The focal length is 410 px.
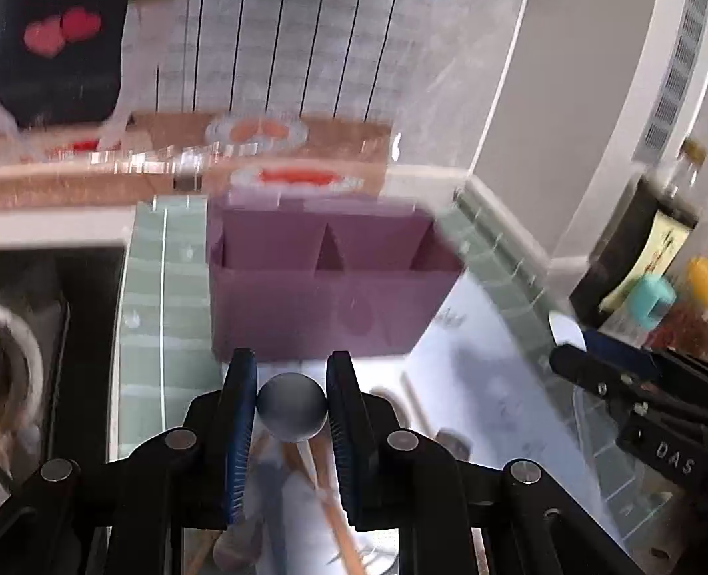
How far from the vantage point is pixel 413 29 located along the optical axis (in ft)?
1.31

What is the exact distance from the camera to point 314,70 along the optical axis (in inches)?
15.82

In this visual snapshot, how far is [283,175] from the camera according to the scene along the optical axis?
18.57 inches

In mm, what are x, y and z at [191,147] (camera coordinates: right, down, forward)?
(-180, -157, 416)

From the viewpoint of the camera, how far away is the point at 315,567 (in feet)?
0.72

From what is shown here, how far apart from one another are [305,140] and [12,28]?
1.194ft

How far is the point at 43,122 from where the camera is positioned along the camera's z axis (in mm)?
323

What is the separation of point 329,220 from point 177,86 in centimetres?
22.5

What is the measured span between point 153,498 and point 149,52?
415 millimetres

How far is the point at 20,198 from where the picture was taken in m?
0.36

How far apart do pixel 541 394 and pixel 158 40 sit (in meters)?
0.52

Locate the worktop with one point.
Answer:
[161,310]

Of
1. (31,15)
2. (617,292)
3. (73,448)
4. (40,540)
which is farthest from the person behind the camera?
(617,292)

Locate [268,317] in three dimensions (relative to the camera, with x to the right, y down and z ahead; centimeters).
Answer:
(-6.1, 2.2, 29.2)

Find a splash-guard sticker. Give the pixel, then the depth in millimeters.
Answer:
[55,17], 253 millimeters

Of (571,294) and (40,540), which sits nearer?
(40,540)

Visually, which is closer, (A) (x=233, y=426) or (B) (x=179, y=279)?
(A) (x=233, y=426)

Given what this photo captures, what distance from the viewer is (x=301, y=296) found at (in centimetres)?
28.1

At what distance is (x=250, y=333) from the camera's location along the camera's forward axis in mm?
302
